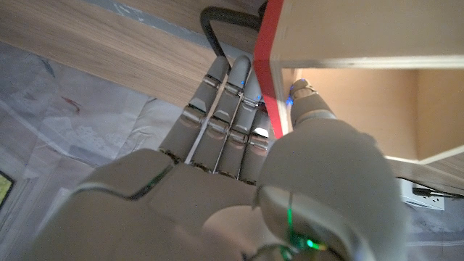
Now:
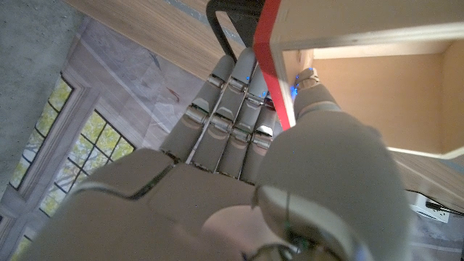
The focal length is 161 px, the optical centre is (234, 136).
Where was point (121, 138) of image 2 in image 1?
out of view
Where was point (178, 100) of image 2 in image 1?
[78, 110]
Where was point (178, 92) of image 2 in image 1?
[79, 101]
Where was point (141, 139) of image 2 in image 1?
[22, 168]
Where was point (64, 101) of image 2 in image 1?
out of view
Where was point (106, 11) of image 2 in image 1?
out of view
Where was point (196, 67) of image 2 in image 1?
[89, 63]
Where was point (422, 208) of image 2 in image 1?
[410, 197]
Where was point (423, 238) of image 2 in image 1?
[422, 234]
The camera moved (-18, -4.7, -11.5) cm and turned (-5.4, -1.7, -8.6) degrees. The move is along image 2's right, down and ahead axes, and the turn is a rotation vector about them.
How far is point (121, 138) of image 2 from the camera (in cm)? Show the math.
Match in image 1: out of view, so can't triangulate
Depth by eye ≈ 48.4 cm
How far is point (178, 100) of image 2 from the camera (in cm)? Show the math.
Match in image 1: (78, 110)
Lens distortion: small
Without the rotation = (78, 110) rotated by (5.4, 1.7, 8.6) degrees = (90, 72)
Parallax in x = 90 - 178 = -88 px
Pixels from centre = 90 - 234 = -144 px
Depth = (focal length · move right - pixels from centre · move ahead) / parallax = (161 · (-18) - (-144) · (-11.5)) / (-88) = (-2898 - 1656) / (-88) = -4554 / (-88) = 51.8 cm
